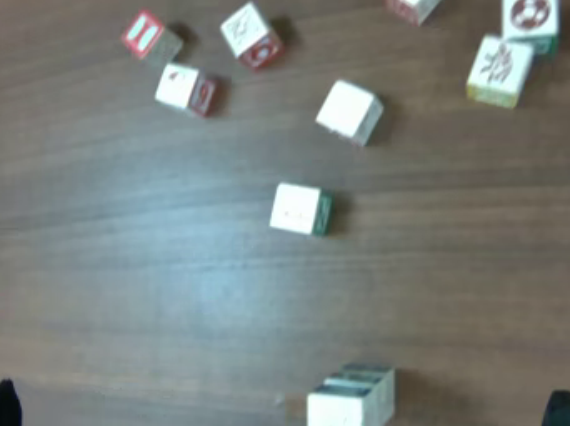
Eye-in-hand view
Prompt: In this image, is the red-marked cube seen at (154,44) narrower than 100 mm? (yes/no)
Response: Yes.

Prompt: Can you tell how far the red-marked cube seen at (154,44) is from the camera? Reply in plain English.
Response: I'd estimate 419 mm.

